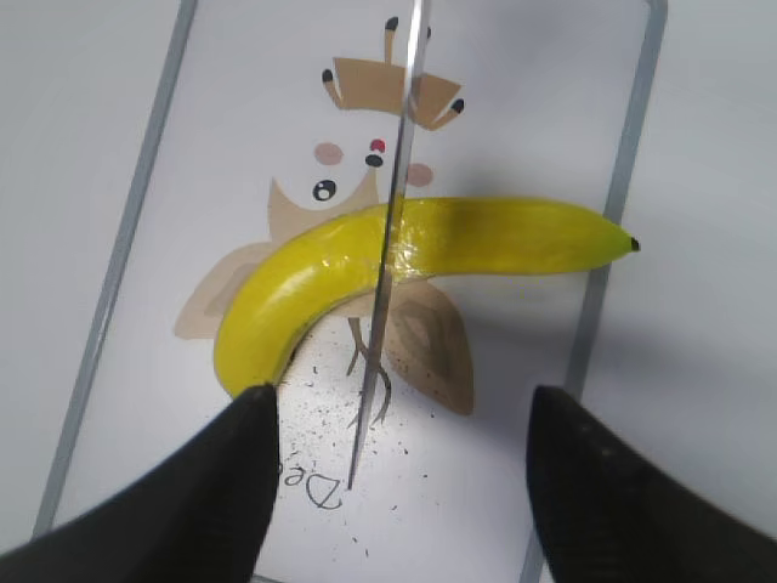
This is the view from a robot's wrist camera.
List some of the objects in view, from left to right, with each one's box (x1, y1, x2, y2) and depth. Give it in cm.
- white cutting board: [57, 0, 647, 583], 27.5 cm
- yellow banana: [214, 198, 639, 397], 23.8 cm

